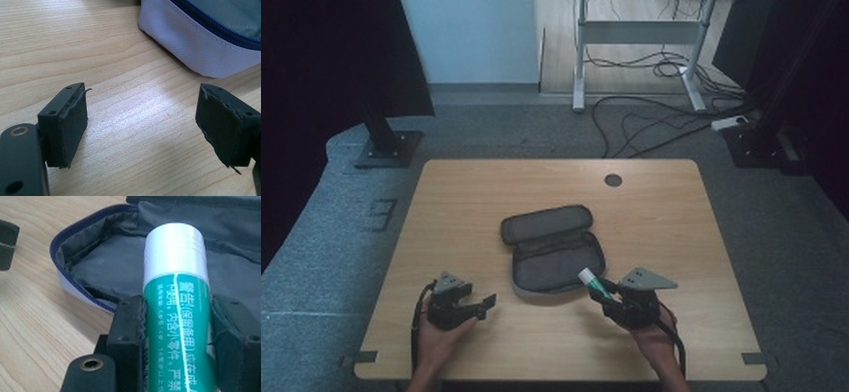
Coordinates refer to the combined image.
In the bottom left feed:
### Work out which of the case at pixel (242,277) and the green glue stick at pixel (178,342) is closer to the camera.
The green glue stick

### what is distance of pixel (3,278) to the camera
Roughly 30.4 centimeters

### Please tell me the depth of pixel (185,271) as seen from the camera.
Roughly 9.9 centimeters

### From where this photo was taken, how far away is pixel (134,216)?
Roughly 30.1 centimeters

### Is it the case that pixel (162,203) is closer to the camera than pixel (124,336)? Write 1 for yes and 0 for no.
0

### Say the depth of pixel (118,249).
Roughly 27.8 centimeters

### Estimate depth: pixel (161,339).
Roughly 8.7 centimeters

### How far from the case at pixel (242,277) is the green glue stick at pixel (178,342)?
Roughly 16.2 centimeters

